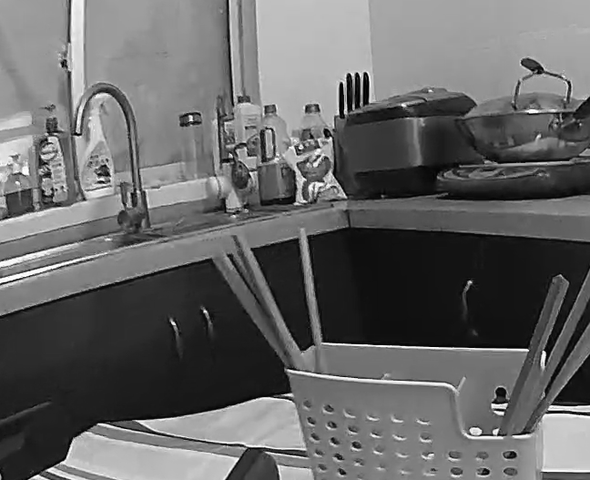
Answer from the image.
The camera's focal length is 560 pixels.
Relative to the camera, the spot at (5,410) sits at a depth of 81.8 cm.
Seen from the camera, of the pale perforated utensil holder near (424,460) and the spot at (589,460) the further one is the spot at (589,460).
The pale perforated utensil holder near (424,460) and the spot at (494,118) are 82.3 cm apart.
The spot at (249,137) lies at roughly 153.5 cm from the camera.
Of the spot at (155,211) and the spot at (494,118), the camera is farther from the spot at (155,211).
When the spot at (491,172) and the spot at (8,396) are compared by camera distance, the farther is the spot at (491,172).
